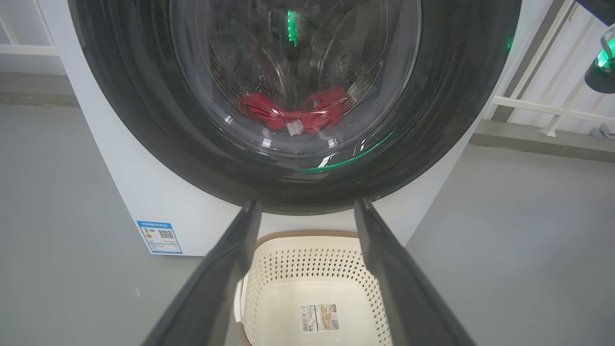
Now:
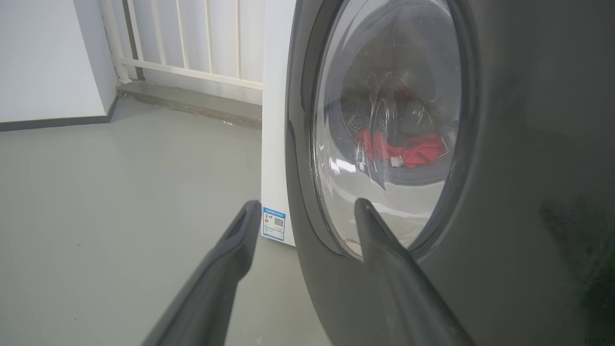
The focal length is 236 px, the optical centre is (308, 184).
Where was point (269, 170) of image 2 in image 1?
[123, 172]
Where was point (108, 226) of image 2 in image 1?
out of view
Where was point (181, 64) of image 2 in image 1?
[6, 39]
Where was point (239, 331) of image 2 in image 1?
out of view
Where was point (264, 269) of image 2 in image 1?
[161, 299]
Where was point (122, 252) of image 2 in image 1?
out of view
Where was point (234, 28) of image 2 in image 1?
out of view
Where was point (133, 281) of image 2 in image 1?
out of view
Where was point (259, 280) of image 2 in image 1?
[154, 317]
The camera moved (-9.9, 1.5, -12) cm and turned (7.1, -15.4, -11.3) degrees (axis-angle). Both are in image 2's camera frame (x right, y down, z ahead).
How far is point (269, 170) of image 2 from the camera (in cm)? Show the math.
In image 1: (123, 172)
Lens distortion: too large to triangulate
Depth by eye ≈ 57.7 cm
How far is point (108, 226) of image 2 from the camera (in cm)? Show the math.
In image 1: out of view, so can't triangulate
Depth by eye ≈ 63.3 cm
